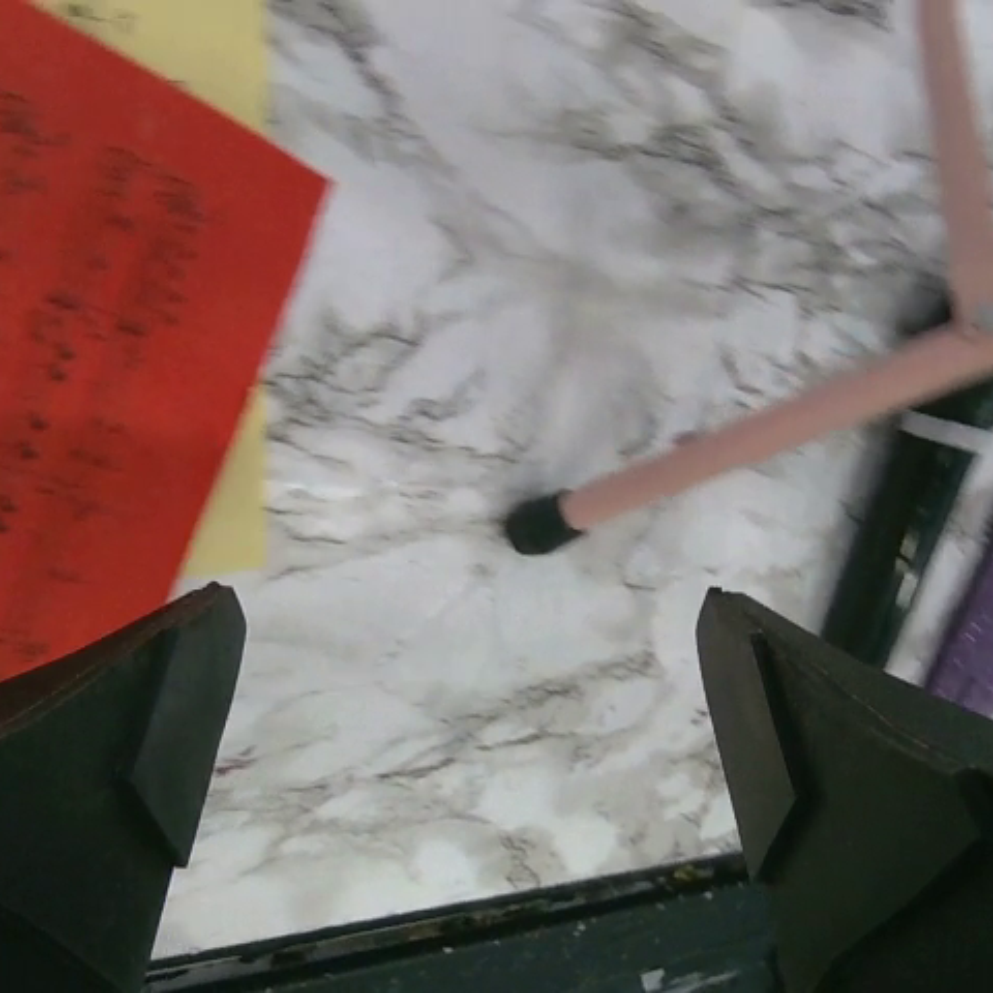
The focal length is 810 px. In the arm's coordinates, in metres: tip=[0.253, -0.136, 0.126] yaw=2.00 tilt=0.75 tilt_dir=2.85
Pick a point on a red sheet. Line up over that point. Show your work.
Red sheet: at (69, 243)
Spot straight below the gripper: (286, 464)
Gap right in the picture ≈ -0.049 m
Gap up in the picture ≈ 0.063 m
Picture right, in the arm's axes = (cos(yaw), sin(yaw)) = (cos(2.00), sin(2.00)) = (-0.416, 0.909)
Picture up, in the arm's axes = (-sin(yaw), cos(yaw)) = (-0.909, -0.416)
Move = gap right × picture right + gap up × picture up = -0.049 × (-0.416, 0.909) + 0.063 × (-0.909, -0.416) = (-0.037, -0.071) m
Target = tip + move = (0.253, -0.136) + (-0.037, -0.071) = (0.216, -0.207) m
Distance to move = √((-0.037)² + (-0.071)²) = 0.080 m
Lined up before the move (within 0.02 m)? 0.080 ≥ 0.02, so no
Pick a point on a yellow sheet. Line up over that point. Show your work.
Yellow sheet: at (201, 42)
Spot straight below the gripper: (286, 464)
Gap right in the picture ≈ -0.013 m
Gap up in the picture ≈ 0.108 m
Picture right, in the arm's axes = (cos(yaw), sin(yaw)) = (cos(2.00), sin(2.00)) = (-0.416, 0.909)
Picture up, in the arm's axes = (-sin(yaw), cos(yaw)) = (-0.909, -0.416)
Move = gap right × picture right + gap up × picture up = -0.013 × (-0.416, 0.909) + 0.108 × (-0.909, -0.416) = (-0.093, -0.057) m
Target = tip + move = (0.253, -0.136) + (-0.093, -0.057) = (0.160, -0.193) m
Distance to move = √((-0.093)² + (-0.057)²) = 0.109 m
Lined up before the move (within 0.02 m)? 0.109 ≥ 0.02, so no
